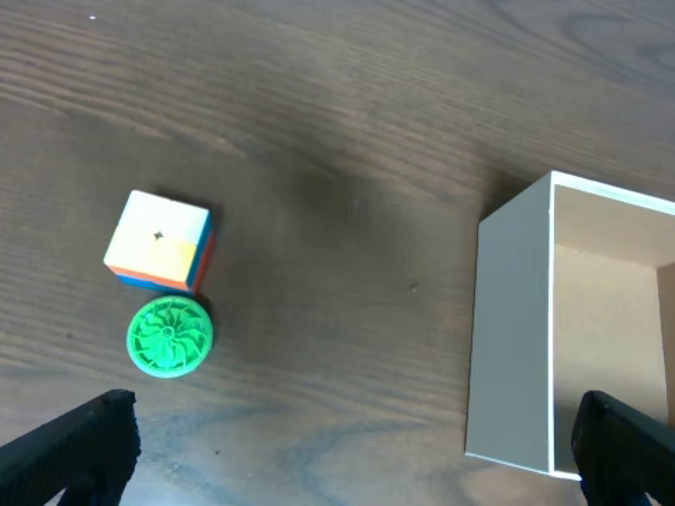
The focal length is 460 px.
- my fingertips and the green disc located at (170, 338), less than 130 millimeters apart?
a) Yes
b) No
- b
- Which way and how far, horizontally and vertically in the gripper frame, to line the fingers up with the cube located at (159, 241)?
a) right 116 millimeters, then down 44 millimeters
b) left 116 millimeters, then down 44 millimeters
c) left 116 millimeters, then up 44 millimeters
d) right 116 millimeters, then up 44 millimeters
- b
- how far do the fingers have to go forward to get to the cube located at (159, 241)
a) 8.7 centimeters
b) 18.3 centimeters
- b
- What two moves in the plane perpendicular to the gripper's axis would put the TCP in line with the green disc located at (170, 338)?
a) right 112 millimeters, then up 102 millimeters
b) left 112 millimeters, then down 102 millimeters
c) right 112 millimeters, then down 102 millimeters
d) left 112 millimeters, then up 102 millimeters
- b
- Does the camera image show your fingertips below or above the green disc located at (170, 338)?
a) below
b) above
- a
